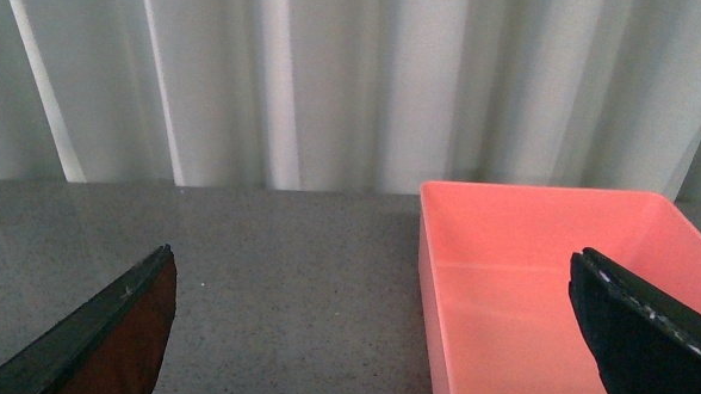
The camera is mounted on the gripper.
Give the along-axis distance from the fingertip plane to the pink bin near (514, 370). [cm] 19.2 centimeters ahead.
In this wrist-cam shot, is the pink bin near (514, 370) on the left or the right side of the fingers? Right, no doubt.
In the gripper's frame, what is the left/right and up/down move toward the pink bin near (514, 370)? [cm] It's 16.0 centimeters right and 30.7 centimeters down in the gripper's frame.
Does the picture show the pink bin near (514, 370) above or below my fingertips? In the picture, the pink bin near (514, 370) is below the fingertips.
